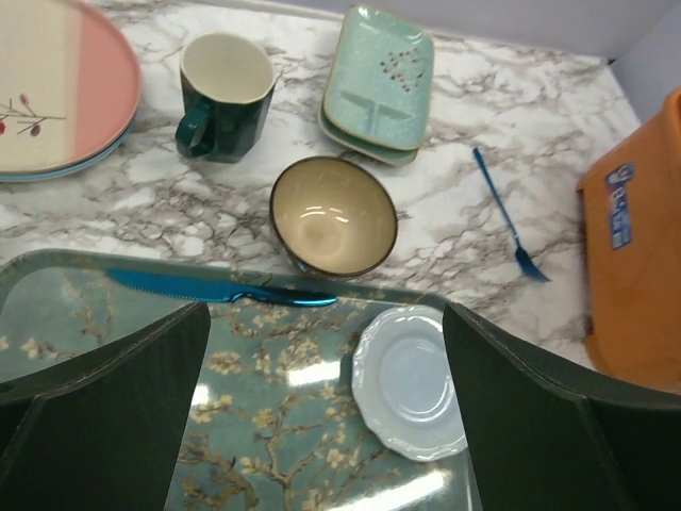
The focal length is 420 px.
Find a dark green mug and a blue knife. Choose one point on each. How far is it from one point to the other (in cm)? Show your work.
Dark green mug: pixel (228, 79), depth ≈ 37.3 cm
Blue knife: pixel (187, 287), depth ≈ 38.8 cm
Gap across the image ≈ 19.3 cm
Depth gap = 38.8 - 37.3 = 1.5 cm
Total distance = √(gap across the image² + depth gap²) = √(19.3² + 1.5²) = 19.4 cm
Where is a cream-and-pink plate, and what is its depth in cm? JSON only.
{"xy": [69, 66], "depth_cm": 41.7}
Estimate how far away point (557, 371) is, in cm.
8.5
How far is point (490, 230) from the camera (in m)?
0.548
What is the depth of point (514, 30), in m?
0.722
